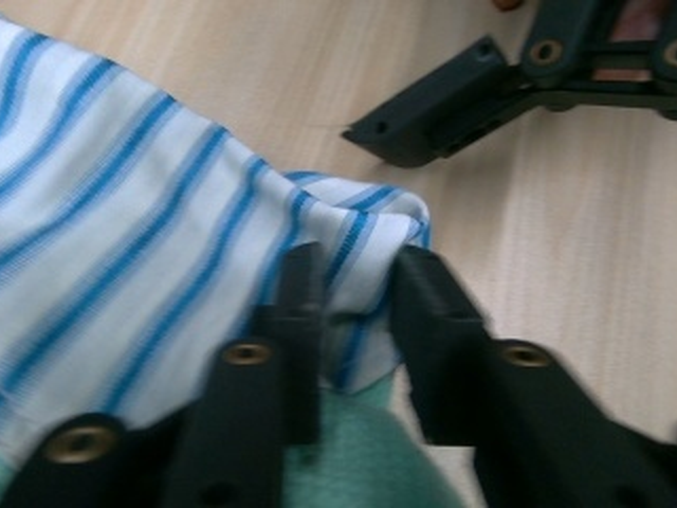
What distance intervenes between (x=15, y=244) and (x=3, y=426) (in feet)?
0.118

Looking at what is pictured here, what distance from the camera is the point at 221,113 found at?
0.434 feet

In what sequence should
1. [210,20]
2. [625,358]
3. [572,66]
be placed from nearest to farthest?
[572,66] → [625,358] → [210,20]

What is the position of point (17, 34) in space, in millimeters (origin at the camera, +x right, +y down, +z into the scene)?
(-85, -58, 116)

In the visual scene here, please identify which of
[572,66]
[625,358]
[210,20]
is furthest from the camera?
[210,20]

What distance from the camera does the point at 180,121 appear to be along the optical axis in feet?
0.363

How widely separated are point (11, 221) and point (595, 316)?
0.470 ft

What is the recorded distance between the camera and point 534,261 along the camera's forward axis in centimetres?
12.8

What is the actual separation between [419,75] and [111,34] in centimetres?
9.8

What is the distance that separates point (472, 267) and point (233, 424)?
8.6 centimetres

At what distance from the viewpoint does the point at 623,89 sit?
0.088m

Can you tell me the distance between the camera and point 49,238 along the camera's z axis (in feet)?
0.308

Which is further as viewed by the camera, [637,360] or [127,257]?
[637,360]

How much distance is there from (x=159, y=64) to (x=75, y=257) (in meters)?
0.072

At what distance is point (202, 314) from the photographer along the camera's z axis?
0.319 ft

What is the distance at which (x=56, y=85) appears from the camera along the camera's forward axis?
11.0cm

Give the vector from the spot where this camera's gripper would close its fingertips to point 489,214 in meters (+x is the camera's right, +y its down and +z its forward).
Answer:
(0.038, -0.018, 0.019)

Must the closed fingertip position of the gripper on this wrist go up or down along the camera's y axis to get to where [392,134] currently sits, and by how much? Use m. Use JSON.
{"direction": "up", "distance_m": 0.035}

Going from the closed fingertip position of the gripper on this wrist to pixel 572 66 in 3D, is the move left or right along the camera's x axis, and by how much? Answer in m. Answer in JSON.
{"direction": "right", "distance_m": 0.041}

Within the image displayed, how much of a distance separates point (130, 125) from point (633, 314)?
0.458 ft

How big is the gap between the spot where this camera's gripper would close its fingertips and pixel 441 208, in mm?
35

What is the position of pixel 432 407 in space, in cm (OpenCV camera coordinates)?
(1.6, 2.6, 7.7)

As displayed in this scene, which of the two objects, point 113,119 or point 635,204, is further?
point 635,204

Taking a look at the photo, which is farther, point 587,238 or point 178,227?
point 587,238

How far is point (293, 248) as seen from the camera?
0.324ft

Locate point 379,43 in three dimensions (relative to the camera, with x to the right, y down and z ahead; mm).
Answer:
(13, -69, 150)

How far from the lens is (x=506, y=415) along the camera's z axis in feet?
0.202
